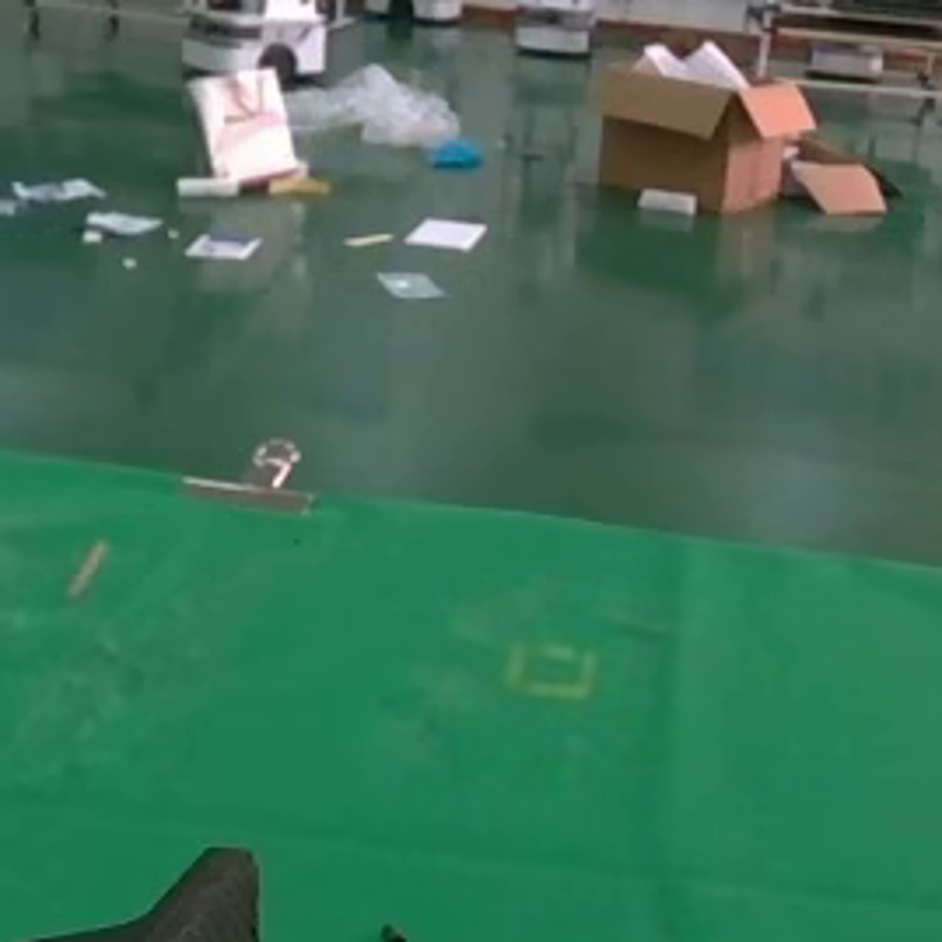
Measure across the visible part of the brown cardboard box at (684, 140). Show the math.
Actual size ≈ 56.6 cm
Edge pixels: (604, 131), (782, 152)
Apparent size = √((782 − 604)² + (152 − 131)²) = 179 px
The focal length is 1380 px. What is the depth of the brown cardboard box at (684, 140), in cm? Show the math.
Depth = focal length × actual size ÷ apparent size = 1380 × 56.6 ÷ 179 = 436.4 cm
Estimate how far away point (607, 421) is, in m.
3.006
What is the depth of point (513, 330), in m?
3.409
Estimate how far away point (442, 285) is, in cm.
363.9
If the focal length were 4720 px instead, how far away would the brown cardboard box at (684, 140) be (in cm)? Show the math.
Depth = focal length × actual size ÷ apparent size = 4720 × 56.6 ÷ 179 = 1492.5 cm
